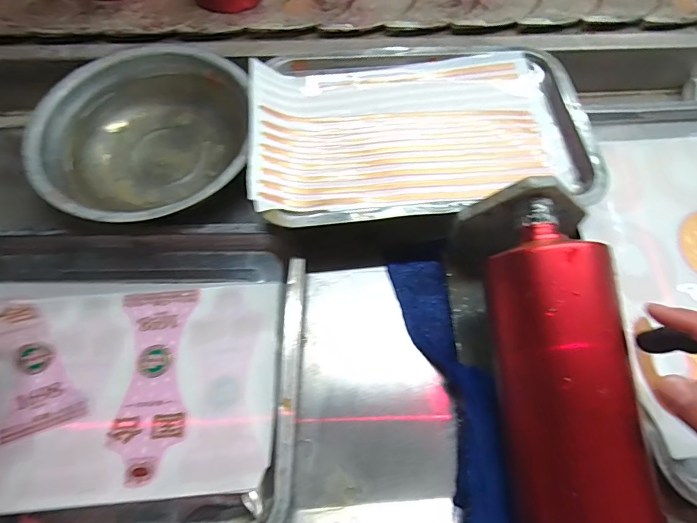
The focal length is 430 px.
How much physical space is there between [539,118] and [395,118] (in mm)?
140

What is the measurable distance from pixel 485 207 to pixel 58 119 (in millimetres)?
393

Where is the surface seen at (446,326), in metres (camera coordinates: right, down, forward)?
(0.085, 0.056, 0.360)

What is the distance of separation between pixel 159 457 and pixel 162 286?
14.2 cm

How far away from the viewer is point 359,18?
0.495 m

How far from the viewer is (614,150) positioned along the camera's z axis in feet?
1.403

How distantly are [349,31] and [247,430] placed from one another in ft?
1.391

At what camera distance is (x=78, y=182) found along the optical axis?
42.7 cm

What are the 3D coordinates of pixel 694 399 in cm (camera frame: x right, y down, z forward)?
(17.9, 7.1, 20.5)

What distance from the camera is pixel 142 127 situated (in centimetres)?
46.5

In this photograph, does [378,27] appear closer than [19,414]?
No

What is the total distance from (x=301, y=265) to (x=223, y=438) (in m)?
0.148

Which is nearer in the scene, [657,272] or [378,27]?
[657,272]

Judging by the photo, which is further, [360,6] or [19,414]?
[360,6]

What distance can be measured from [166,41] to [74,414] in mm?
379

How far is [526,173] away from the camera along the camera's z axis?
0.374 meters

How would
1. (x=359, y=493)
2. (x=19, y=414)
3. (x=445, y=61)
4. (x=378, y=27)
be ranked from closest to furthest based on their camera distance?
(x=359, y=493), (x=19, y=414), (x=445, y=61), (x=378, y=27)

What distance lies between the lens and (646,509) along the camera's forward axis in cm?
21.8

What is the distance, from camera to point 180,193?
1.429ft

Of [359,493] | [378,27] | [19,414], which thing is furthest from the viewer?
[378,27]

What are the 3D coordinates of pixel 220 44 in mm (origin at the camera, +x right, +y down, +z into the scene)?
(-133, -229, 467)

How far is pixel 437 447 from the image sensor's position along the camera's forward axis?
333mm

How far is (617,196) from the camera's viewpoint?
0.415 metres
